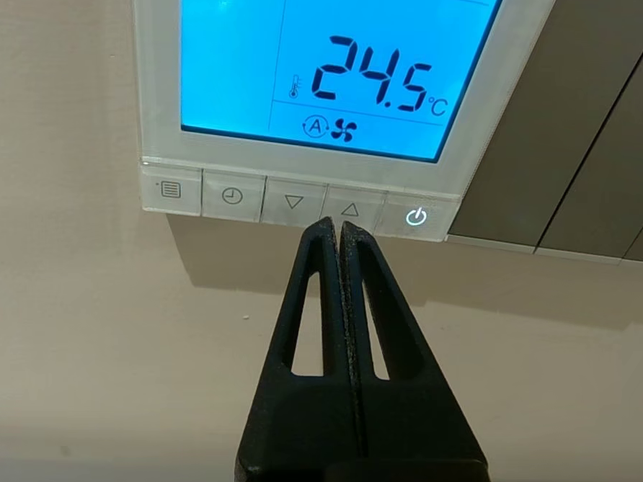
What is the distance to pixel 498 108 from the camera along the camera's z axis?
4.48 inches

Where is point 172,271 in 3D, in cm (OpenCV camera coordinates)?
(-5.2, 1.1, 16.1)

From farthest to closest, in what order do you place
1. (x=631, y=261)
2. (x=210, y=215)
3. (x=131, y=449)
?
(x=131, y=449)
(x=631, y=261)
(x=210, y=215)

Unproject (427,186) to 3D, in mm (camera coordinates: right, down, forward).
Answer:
(28, -14, 126)

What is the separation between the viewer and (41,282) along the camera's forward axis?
0.161 meters

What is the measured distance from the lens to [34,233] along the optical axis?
14.7cm

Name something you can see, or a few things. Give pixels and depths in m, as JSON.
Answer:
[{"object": "buttons", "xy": [293, 202], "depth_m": 0.127}, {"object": "up-arrow key", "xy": [349, 210], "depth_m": 0.130}]

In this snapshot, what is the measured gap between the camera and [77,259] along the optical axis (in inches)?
6.10

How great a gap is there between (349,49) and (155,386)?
166 mm

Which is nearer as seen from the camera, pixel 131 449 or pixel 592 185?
pixel 592 185

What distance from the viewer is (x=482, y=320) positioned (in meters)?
0.187

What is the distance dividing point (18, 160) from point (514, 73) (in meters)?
0.134

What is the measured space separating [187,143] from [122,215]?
0.151 feet

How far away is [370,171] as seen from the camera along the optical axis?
0.123 metres

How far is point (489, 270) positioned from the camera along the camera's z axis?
6.65 inches

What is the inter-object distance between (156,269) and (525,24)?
129 mm

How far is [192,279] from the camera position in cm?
16.4

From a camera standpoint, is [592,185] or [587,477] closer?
[592,185]
